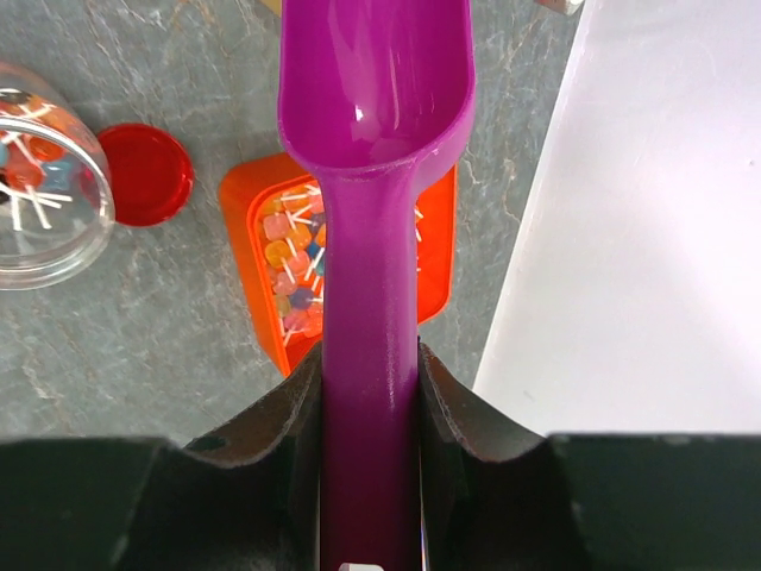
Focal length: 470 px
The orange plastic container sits 311 millimeters from the camera.
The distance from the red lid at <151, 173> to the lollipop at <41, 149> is 76 millimeters.
